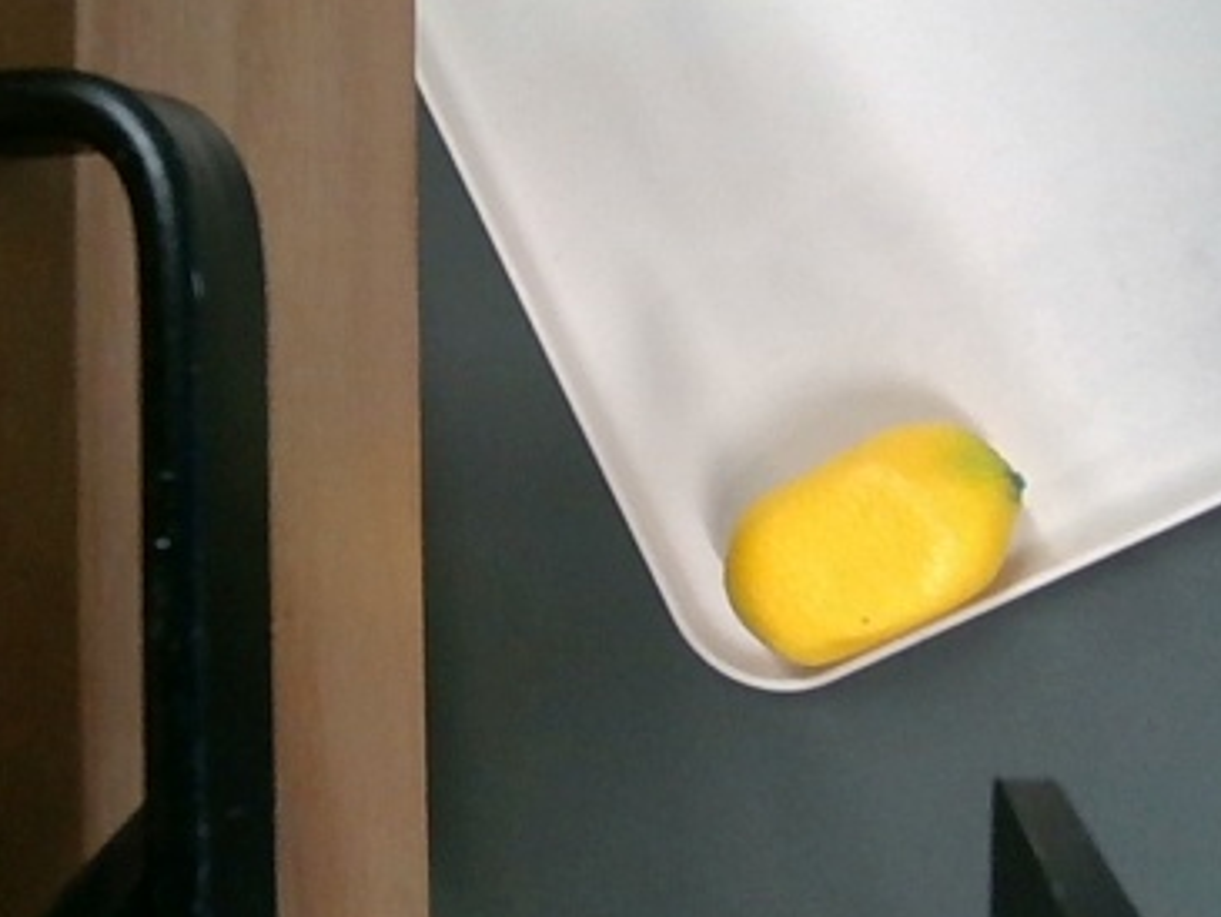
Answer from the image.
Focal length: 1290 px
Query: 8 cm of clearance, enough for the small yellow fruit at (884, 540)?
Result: Yep.
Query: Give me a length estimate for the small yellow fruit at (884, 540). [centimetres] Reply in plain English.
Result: I'd put the small yellow fruit at (884, 540) at 8.2 cm.
